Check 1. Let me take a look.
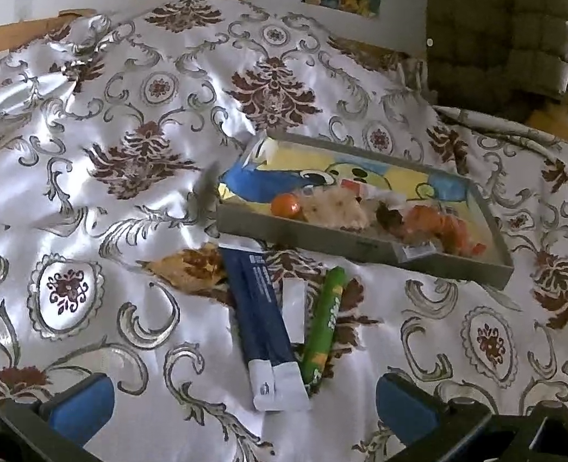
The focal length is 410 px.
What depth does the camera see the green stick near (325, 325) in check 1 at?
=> It's about 32.6cm away.
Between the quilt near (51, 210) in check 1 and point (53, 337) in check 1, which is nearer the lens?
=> Should be point (53, 337) in check 1.
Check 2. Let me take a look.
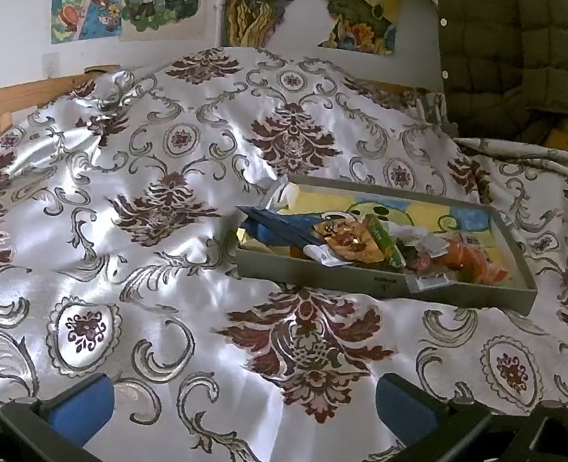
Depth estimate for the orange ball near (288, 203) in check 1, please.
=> 47.1cm.
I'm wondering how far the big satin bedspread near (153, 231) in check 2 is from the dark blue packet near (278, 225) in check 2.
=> About 16.1cm, straight-line.
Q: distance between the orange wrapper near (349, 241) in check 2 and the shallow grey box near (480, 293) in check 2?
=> My estimate is 16.0cm.
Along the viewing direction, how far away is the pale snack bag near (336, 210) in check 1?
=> The pale snack bag near (336, 210) in check 1 sits about 48.1cm away.
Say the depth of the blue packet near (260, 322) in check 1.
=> Roughly 31.1cm.
